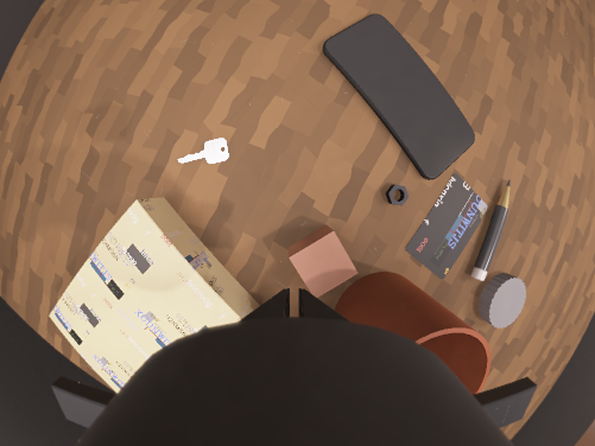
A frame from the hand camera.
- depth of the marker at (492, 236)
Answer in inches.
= 9
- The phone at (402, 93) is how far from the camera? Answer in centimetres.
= 21
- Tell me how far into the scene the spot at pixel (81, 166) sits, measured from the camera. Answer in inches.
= 8
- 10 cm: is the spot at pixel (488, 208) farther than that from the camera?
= yes
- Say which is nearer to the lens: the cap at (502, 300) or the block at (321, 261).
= block
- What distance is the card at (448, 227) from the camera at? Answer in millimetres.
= 233
